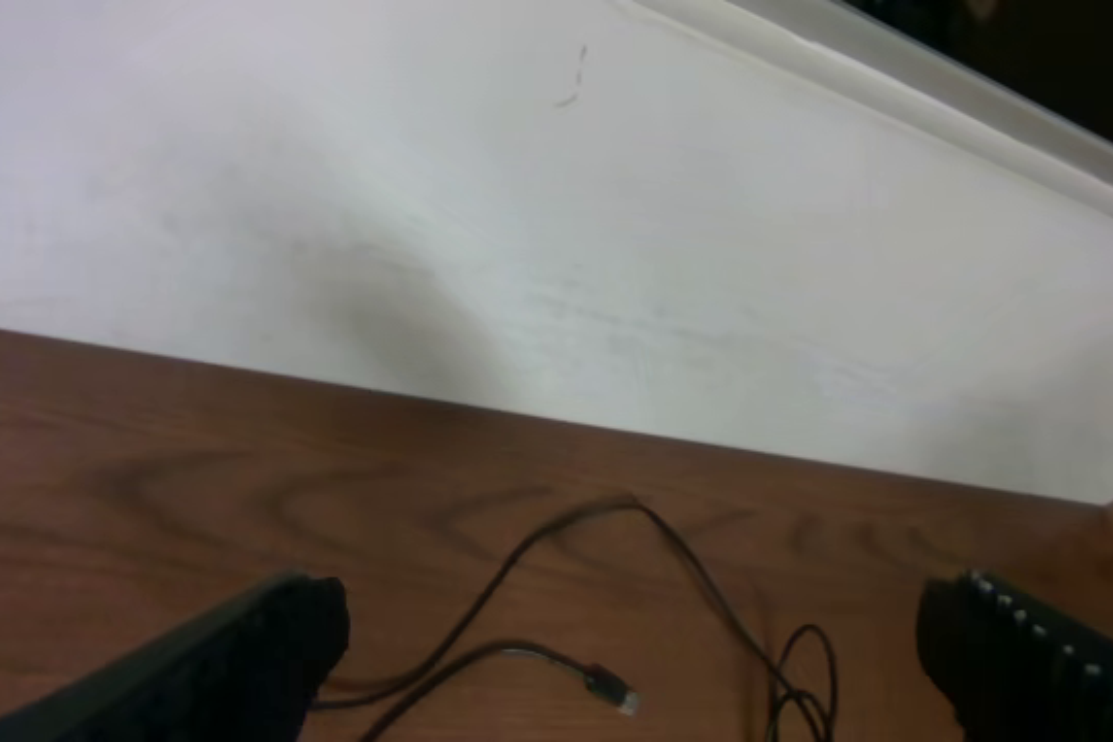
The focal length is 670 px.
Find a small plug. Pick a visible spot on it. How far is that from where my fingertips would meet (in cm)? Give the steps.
Where the fingertips would meet: at (630, 608), depth ≈ 9.5 cm
Small plug: at (602, 681), depth ≈ 47.8 cm
Forward = object depth - fingertip depth = 47.8 - 9.5 = 38.3 cm
Right of the fingertips ≈ -2.4 cm
Down from the fingertips ≈ 18.8 cm
Straight-line distance = sqrt(forward^2 + right^2 + down^2) = sqrt(38.3^2 + (-2.4)^2 + 18.8^2) = 42.7 cm
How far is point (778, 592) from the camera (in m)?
0.593
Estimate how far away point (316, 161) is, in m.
0.362
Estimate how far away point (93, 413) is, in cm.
43.3
